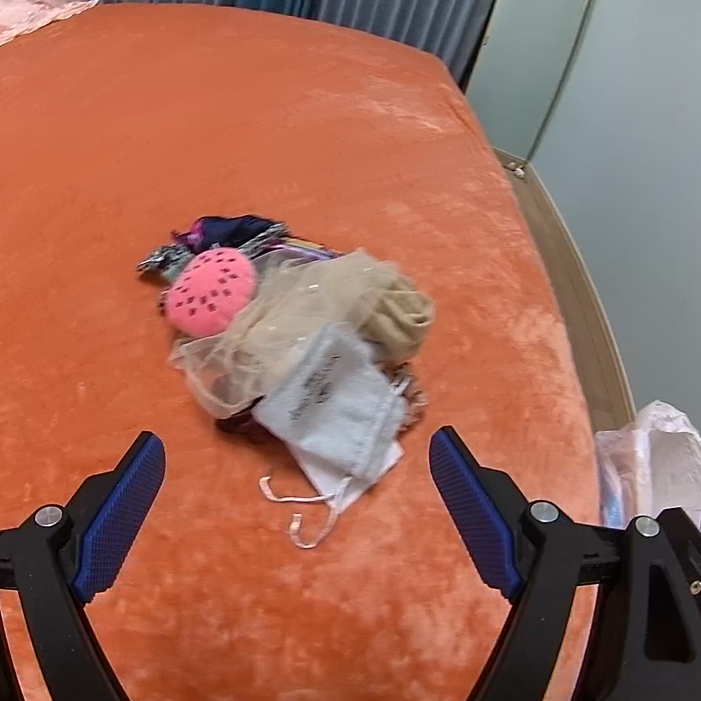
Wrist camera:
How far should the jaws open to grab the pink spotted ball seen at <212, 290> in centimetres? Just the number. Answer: 7.5
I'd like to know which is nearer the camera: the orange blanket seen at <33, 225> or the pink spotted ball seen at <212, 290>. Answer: pink spotted ball
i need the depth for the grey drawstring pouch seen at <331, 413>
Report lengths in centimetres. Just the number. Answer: 25.2
